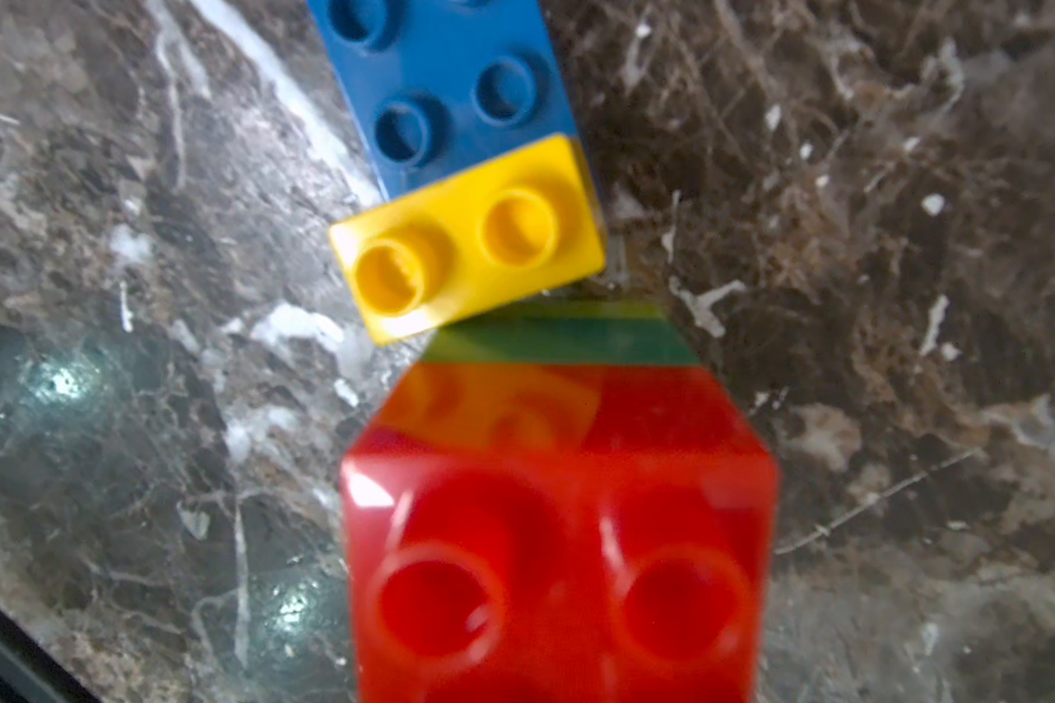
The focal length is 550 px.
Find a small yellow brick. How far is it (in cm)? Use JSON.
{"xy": [472, 239], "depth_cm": 7.5}
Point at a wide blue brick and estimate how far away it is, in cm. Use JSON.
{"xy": [424, 2], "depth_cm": 7.8}
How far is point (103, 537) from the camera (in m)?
0.135
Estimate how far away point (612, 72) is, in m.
0.096
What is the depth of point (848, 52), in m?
0.092
